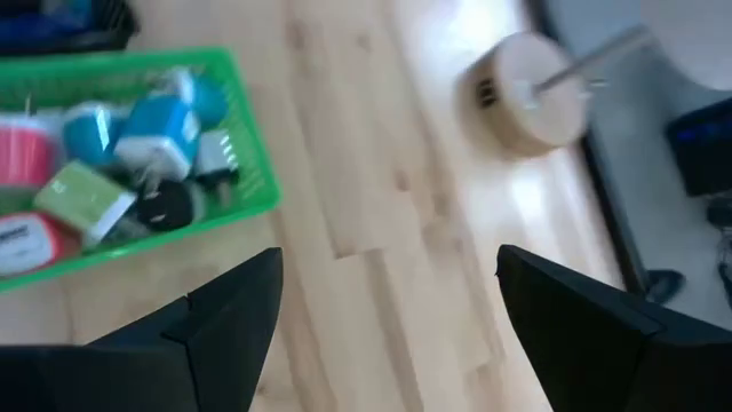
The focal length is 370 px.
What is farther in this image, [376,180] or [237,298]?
[376,180]

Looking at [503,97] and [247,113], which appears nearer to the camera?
[247,113]

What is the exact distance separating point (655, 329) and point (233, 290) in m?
0.08

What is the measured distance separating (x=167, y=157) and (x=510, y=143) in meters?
0.34

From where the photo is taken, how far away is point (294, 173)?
306 mm

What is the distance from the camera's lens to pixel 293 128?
0.31 meters

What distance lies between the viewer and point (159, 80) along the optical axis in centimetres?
22.9

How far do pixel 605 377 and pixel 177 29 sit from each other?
338 millimetres

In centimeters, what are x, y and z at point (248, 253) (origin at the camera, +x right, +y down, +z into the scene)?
(-8.6, 3.7, 27.7)

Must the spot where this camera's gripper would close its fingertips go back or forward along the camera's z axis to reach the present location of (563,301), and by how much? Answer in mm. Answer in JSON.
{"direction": "back", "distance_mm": 31}

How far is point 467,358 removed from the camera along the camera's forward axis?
13.28 inches

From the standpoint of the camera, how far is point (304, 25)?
0.34m

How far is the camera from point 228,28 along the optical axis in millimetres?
309

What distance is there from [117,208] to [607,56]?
1.373 ft

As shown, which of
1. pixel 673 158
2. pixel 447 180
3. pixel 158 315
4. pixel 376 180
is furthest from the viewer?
pixel 673 158

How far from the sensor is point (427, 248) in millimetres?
345

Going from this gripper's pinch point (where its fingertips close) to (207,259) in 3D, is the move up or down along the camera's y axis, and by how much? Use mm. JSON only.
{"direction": "down", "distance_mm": 21}

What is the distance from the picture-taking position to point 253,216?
0.28 m

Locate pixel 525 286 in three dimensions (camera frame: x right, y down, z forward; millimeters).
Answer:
(40, 21, 92)

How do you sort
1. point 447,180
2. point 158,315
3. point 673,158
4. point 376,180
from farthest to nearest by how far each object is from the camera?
1. point 673,158
2. point 447,180
3. point 376,180
4. point 158,315

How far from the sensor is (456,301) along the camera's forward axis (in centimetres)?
34.6

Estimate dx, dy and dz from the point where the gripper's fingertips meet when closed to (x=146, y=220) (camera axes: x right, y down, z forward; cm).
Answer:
(-13.2, -0.9, 9.8)

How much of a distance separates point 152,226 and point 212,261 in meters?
0.07

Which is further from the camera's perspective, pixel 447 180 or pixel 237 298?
pixel 447 180

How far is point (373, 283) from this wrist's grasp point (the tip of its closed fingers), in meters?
0.21

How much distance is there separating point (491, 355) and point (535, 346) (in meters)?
0.29

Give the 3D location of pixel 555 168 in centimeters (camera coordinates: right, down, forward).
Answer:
(23.1, -4.1, 44.8)
